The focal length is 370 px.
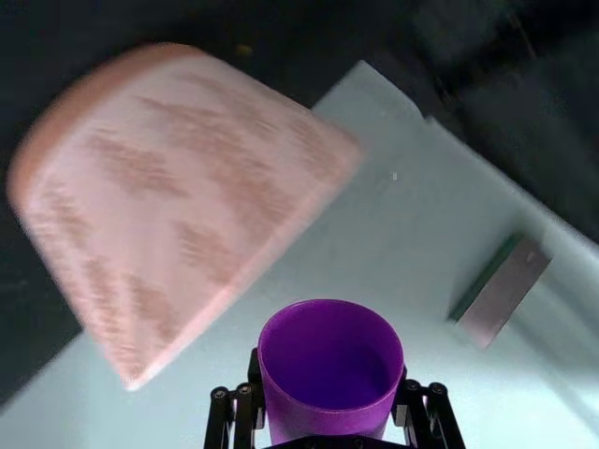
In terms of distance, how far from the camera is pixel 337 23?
10.97 inches

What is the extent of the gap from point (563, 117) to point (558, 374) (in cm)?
56.5

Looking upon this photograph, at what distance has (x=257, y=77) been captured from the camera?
229 millimetres

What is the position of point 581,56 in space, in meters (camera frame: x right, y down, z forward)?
(0.489, -0.292, 0.633)

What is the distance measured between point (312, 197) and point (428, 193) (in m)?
0.772

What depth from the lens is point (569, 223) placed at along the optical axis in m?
0.807

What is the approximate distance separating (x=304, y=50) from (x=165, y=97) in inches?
7.09

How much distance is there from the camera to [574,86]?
665 millimetres

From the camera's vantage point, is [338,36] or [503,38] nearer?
[338,36]

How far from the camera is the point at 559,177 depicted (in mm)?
775

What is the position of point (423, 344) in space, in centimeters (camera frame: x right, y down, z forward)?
(26.8, 25.7, 78.8)

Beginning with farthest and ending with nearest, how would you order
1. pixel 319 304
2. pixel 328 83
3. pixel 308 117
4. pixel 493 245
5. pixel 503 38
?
pixel 493 245, pixel 503 38, pixel 328 83, pixel 319 304, pixel 308 117

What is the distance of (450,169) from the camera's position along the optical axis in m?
0.834

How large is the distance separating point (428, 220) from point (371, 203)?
0.136m

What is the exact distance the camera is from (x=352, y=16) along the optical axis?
0.296 metres

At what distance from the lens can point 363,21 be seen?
33.8cm

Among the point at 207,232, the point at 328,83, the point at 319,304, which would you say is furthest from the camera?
the point at 328,83

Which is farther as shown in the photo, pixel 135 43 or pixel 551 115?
pixel 551 115

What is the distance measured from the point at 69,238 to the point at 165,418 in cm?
71.1

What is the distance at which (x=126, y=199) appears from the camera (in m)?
0.102

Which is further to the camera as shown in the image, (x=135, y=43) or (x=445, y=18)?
(x=445, y=18)

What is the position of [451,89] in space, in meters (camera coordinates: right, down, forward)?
(0.308, -0.274, 0.739)

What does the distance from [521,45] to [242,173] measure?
775mm
